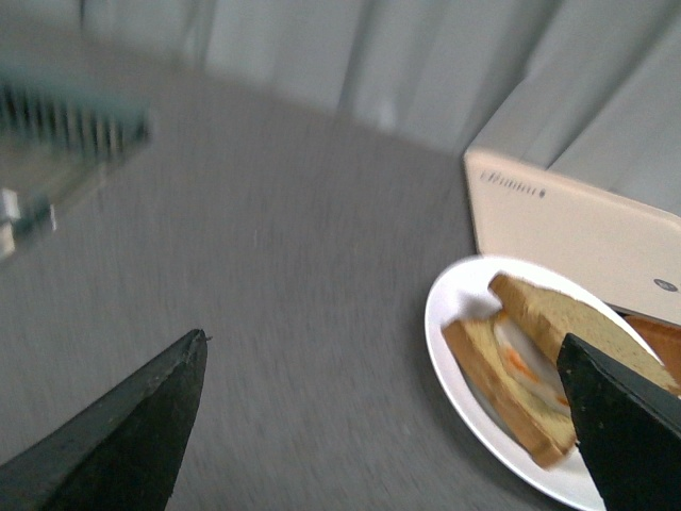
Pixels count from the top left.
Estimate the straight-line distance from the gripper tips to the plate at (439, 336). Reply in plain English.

24.4 cm away.

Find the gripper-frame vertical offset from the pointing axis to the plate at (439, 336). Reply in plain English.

You'd move 15.0 cm down.

